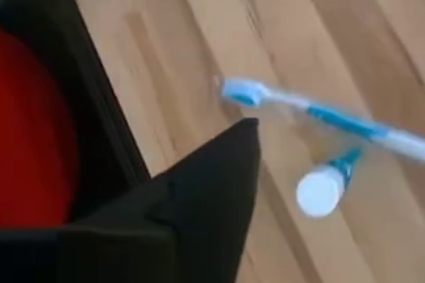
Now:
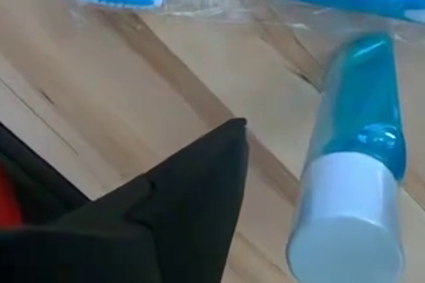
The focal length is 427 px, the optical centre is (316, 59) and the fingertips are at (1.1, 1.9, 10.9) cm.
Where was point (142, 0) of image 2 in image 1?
[249, 103]
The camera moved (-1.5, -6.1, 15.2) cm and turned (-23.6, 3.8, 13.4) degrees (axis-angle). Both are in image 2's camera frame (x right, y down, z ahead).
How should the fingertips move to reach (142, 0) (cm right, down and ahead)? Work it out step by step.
In image 1: (249, 103)
Lens distortion: small
With the camera's turn undone = (249, 103) rotated by (23.6, -3.8, -13.4) degrees = (208, -57)
Shift in x = 208 - 142 = 66 px
Pixels from centre = 208 - 316 = -108 px
Depth = (focal length * move right - pixels from centre * move ahead) / shift = (427 * (-1.5) - (-108) * 15.2) / 66 = (-640.5 - (-1641.6)) / 66 = 1001.1 / 66 = 15.2 cm
Right of the camera = (x - centre x) * depth / focal length = (142 - 316) * 15.2 / 427 = -6.2 cm
Down from the camera = (y - centre y) * depth / focal length = (0 - 59) * 15.2 / 427 = -2.1 cm
Offset = (right, down, depth) - fingertips = (-6.2, -2.1, 15.2) - (1.1, 1.9, 10.9) = (-7.3, -4.0, 4.3) cm
Between the fingers? no
